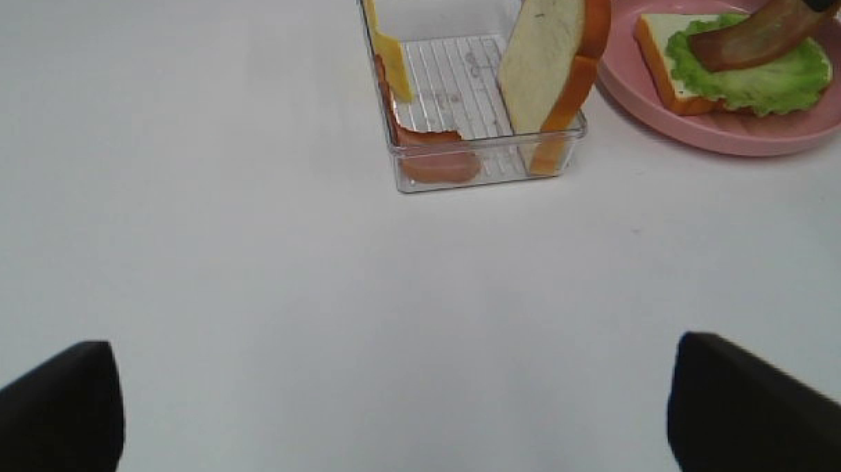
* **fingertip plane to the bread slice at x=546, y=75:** 35.5 centimeters
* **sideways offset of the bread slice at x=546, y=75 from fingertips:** 10.6 centimeters to the right
